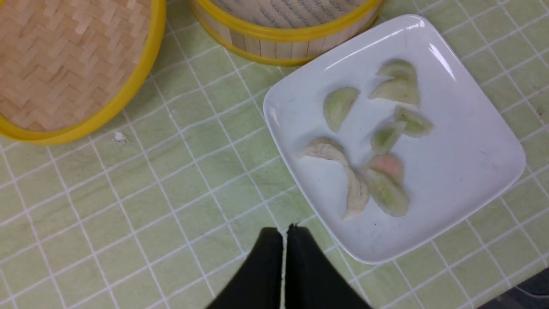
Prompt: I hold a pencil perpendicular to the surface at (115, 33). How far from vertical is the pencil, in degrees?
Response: 27

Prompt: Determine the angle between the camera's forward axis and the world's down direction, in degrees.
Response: 13

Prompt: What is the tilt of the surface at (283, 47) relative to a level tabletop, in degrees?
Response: 87

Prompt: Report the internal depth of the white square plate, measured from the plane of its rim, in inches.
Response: 0.7

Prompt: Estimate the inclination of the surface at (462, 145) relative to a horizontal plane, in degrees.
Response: 2

